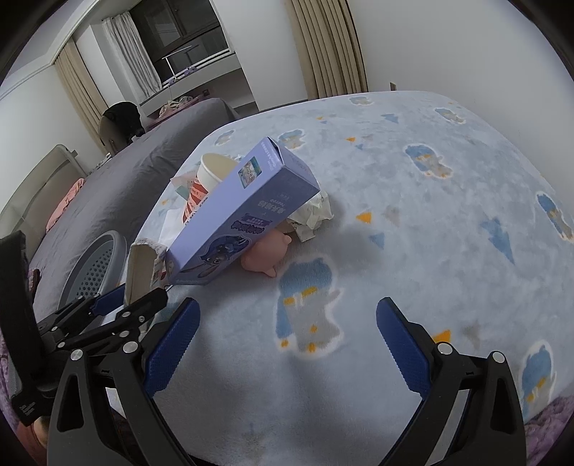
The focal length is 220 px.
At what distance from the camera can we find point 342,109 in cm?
40.6

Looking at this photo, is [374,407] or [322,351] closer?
[374,407]

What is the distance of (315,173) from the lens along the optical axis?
0.897 ft

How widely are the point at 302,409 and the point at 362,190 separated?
217 mm

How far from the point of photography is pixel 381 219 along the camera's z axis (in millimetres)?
199

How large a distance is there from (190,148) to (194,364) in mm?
897

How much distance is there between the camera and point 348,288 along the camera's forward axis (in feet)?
0.548

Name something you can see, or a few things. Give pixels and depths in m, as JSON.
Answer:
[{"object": "pink toy", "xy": [266, 255], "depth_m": 0.177}]

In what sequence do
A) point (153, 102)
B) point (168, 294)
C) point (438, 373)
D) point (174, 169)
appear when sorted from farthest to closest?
point (153, 102) → point (174, 169) → point (168, 294) → point (438, 373)

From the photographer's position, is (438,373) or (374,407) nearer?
(438,373)

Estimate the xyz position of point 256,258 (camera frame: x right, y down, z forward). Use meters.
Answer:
(-0.026, 0.012, 0.181)

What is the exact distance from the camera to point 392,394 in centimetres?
10.8

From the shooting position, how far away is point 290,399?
12.5 cm

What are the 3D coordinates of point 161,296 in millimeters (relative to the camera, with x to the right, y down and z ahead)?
(-108, 44, 163)

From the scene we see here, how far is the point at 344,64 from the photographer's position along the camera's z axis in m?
1.310

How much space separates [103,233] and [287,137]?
1.403 feet

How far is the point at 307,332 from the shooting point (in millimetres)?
155

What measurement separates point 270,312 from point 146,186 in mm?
678
